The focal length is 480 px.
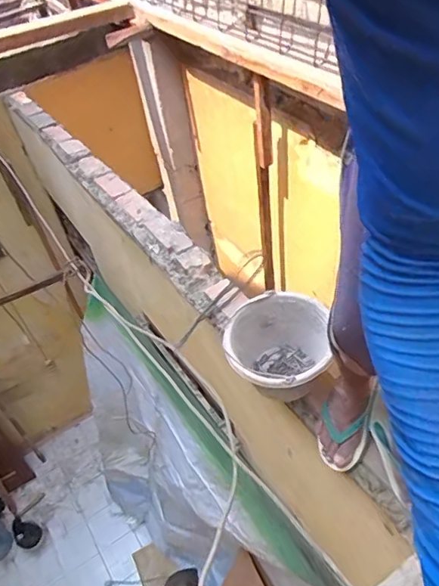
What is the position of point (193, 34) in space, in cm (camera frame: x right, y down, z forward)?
(-11.9, -116.0, 220.2)

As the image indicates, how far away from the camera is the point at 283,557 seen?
1956 mm

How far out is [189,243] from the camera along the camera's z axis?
1.56 metres

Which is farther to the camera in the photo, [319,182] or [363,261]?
[319,182]

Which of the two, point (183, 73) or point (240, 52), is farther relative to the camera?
point (183, 73)

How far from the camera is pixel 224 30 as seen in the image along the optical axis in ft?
6.80

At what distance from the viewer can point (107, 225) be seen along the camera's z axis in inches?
76.15

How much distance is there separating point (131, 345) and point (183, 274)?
122.8 cm

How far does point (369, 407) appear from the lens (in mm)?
1023

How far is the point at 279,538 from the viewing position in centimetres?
197.5

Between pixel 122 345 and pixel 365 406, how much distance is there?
1832 millimetres

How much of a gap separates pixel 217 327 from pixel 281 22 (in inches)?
47.13

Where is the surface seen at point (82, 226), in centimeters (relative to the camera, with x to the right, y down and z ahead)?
(-63.7, -30.8, 225.3)

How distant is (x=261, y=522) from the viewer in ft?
6.52

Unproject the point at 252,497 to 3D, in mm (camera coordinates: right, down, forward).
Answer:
(140, 864, 2011)

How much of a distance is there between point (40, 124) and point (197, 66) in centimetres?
86.0

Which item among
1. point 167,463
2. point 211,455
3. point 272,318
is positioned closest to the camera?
point 272,318

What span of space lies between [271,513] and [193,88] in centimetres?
215.1

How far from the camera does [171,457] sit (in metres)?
2.55

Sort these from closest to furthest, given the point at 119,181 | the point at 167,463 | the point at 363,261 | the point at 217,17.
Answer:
the point at 363,261 → the point at 119,181 → the point at 217,17 → the point at 167,463

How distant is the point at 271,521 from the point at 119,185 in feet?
4.94

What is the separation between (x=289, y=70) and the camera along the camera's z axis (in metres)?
1.77

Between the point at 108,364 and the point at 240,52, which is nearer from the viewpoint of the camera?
the point at 240,52
